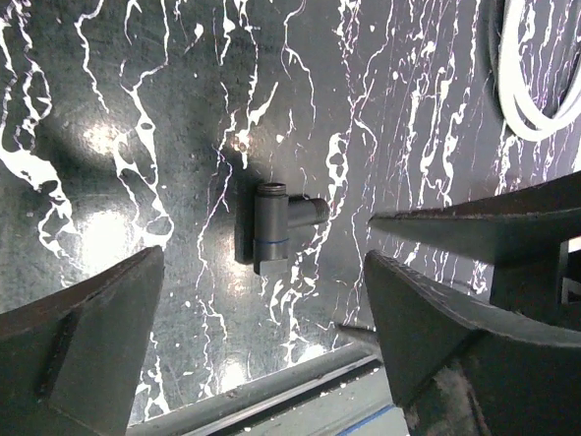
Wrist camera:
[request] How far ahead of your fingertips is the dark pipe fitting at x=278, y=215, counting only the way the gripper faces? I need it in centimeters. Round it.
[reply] Approximately 9 centimeters.
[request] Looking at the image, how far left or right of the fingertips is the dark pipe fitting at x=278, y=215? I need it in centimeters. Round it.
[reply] 1 centimeter right.
